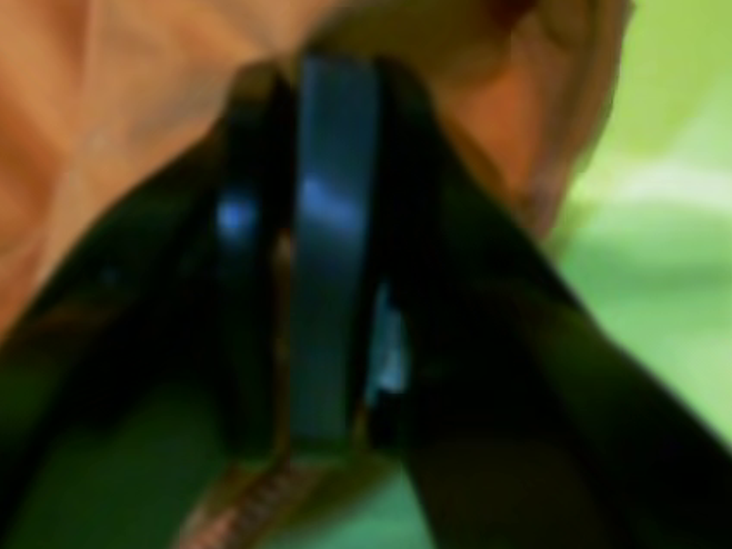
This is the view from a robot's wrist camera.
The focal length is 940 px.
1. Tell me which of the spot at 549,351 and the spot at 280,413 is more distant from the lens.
the spot at 280,413
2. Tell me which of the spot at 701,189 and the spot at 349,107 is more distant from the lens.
the spot at 701,189
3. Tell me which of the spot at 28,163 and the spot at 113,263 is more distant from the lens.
the spot at 28,163
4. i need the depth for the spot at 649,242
17.0 cm
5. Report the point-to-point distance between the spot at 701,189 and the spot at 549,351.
10.5 cm
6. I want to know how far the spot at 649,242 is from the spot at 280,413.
9.1 cm
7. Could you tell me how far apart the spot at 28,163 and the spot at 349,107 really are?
8.9 cm
